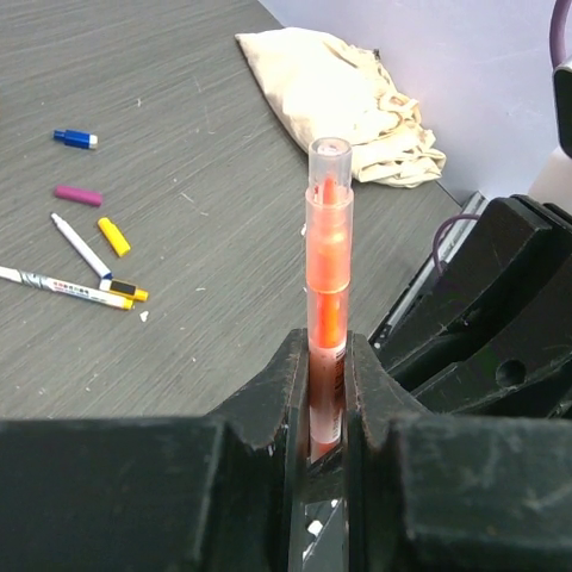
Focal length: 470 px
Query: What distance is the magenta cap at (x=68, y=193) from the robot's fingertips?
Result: 410 millimeters
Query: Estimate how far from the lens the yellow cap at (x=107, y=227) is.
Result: 457 millimeters
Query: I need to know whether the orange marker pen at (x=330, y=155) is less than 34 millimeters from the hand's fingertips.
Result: No
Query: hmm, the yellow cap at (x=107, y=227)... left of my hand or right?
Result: Left
